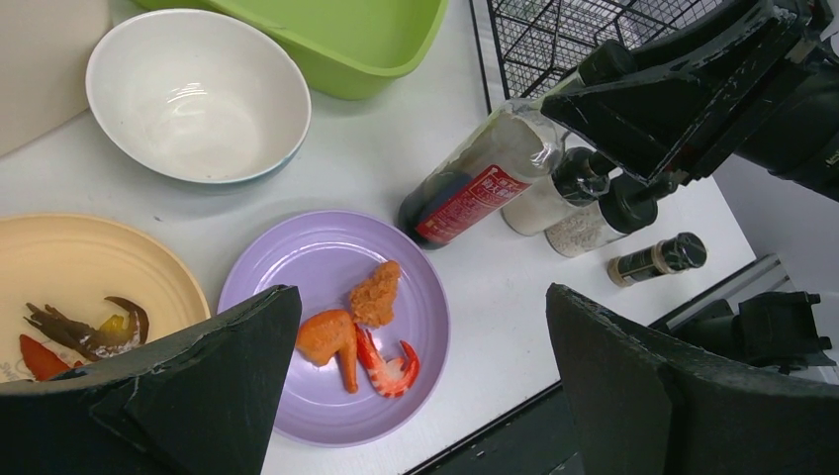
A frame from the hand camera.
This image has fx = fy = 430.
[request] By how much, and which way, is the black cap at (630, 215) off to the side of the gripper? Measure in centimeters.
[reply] 20.9 cm to the right.
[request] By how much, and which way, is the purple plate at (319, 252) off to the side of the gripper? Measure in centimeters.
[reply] 9.6 cm to the left.
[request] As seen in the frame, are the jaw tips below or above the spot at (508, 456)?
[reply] Above.
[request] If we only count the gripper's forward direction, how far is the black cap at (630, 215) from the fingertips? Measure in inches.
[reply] Approximately 8.6 in.
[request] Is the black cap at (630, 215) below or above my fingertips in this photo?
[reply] Above.
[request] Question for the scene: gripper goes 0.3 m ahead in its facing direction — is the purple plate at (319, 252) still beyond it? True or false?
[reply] False.
